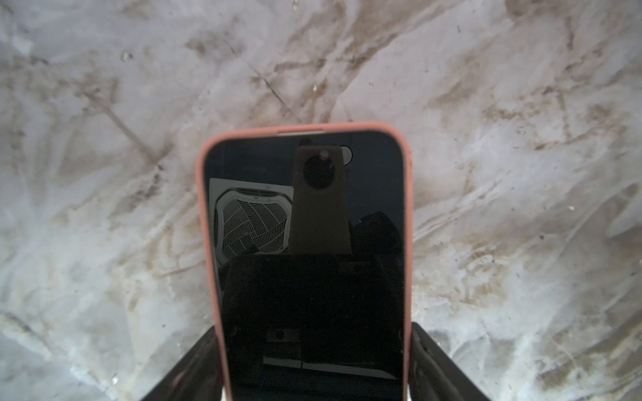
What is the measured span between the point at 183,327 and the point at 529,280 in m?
0.15

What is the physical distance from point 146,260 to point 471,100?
0.14 m

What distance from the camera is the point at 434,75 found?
83 mm

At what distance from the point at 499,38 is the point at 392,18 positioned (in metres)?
0.04

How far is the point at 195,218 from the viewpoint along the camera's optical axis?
9.0cm

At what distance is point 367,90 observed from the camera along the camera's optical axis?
0.275 ft

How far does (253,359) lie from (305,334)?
0.02 m

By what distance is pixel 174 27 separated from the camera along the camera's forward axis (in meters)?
0.08

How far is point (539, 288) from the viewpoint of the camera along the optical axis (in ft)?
0.32

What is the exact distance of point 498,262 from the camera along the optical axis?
3.72 inches

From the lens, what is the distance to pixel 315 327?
8.4 cm

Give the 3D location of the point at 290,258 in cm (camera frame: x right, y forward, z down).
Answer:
(-0.9, 8.1, 1.6)

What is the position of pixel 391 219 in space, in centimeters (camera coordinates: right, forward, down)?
(2.6, 7.9, 0.3)

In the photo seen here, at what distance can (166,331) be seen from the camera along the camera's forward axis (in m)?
0.10

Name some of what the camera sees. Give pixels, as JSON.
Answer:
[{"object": "pink case", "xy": [305, 128]}]
